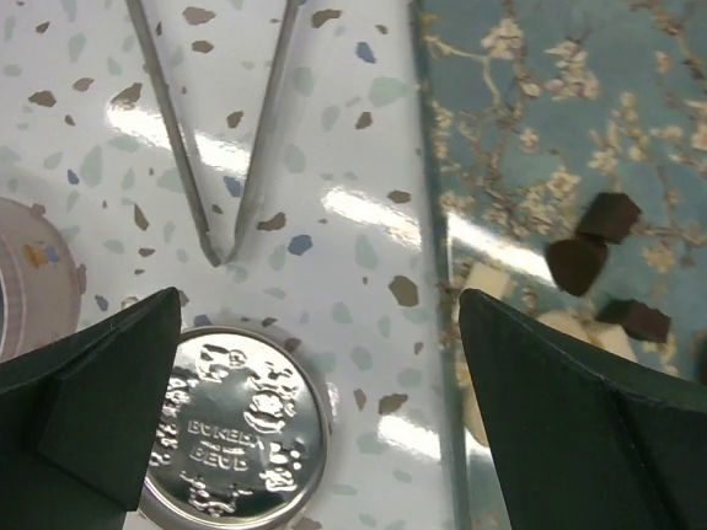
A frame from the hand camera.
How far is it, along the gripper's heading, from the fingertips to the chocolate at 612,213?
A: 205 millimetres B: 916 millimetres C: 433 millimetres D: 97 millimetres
D: 97 millimetres

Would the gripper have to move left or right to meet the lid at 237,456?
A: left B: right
A: left

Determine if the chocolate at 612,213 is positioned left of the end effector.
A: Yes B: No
B: No

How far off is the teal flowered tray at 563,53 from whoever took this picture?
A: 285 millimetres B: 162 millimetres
A: 285 millimetres

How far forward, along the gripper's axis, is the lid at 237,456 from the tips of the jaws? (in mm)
9 millimetres

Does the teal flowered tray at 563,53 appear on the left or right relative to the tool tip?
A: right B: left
A: right

